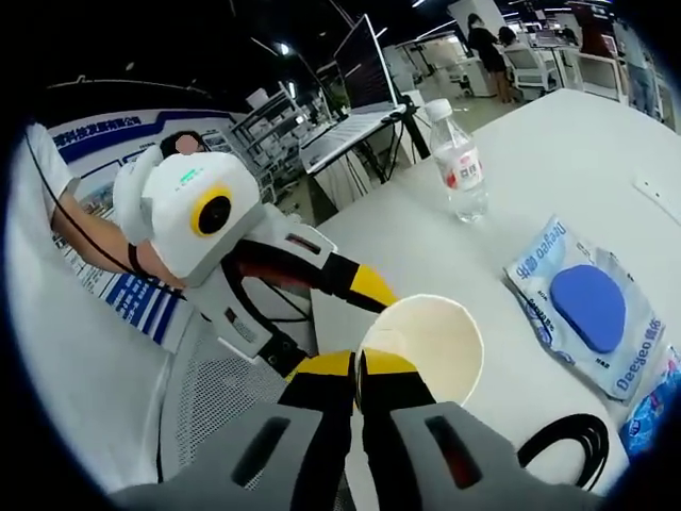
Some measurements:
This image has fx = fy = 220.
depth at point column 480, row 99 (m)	2.810
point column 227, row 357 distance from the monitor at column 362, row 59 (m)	0.652
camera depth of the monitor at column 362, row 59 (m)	0.404
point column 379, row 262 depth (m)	0.344
